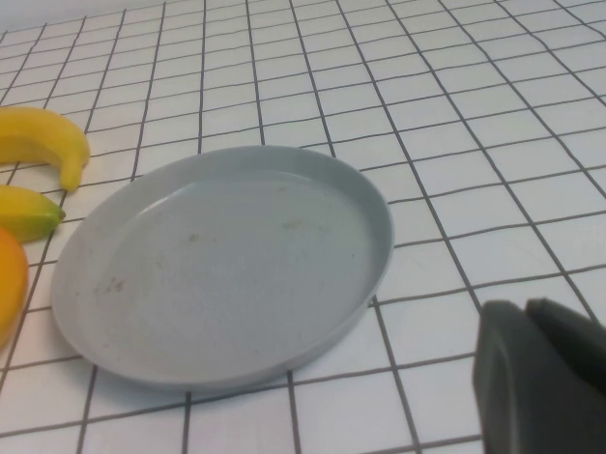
Prompt: Between the spot at column 594, row 174 and the spot at column 100, row 342, what's closest to the camera?
Response: The spot at column 100, row 342.

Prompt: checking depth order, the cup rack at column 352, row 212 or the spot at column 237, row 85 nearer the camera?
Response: Not in frame.

